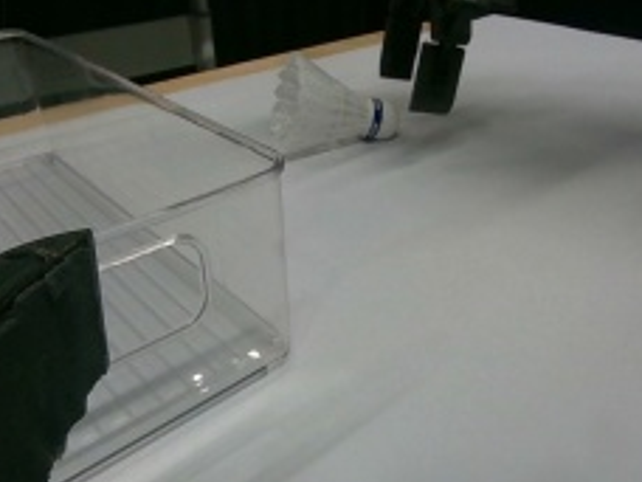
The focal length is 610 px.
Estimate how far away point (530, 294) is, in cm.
26.3
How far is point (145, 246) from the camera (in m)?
0.168
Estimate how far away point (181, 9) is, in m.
2.126
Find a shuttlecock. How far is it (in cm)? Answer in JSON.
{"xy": [328, 116], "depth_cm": 37.3}
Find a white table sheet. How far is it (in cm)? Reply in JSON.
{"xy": [485, 429], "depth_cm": 20.0}
